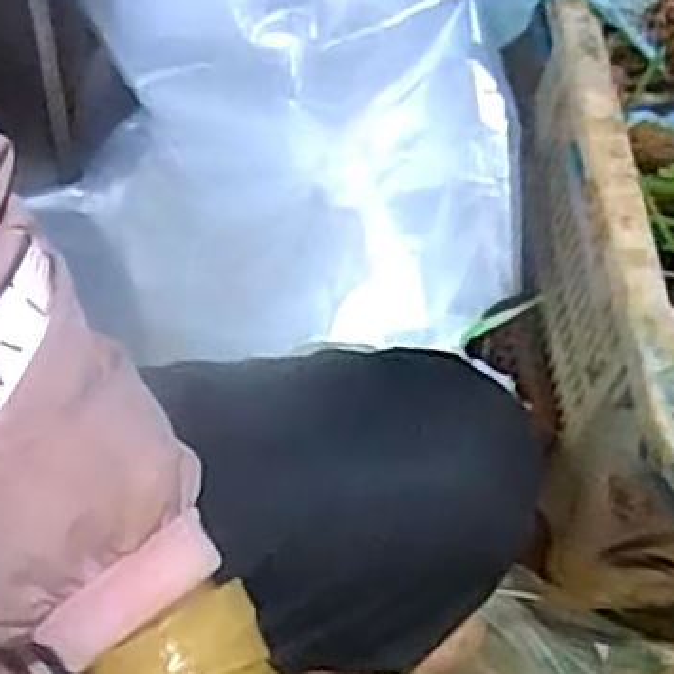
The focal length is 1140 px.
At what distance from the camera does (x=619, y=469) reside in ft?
2.247

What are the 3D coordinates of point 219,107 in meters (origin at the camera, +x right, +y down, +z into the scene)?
(-0.080, -0.153, 0.764)

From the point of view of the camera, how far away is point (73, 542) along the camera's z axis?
1.164ft

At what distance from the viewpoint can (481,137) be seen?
0.801m

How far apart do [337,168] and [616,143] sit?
9.56 inches

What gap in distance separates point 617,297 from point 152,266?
0.271 metres

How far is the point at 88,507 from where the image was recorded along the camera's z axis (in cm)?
35.8

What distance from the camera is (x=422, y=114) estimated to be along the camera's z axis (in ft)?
2.700

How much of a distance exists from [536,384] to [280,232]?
0.709 feet

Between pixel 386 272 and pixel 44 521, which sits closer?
pixel 44 521

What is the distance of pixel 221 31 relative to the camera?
2.560 ft

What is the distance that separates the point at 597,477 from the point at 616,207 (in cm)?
18.0

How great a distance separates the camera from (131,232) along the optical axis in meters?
0.671

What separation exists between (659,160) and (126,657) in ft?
1.485

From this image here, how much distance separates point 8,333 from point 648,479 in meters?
0.405

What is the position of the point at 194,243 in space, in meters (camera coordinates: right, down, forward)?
(-0.090, -0.058, 0.714)

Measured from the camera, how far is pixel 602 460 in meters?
0.703

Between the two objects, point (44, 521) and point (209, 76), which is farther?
point (209, 76)

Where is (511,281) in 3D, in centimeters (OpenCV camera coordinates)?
(11.9, -3.8, 79.5)

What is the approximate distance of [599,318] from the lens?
70.9cm
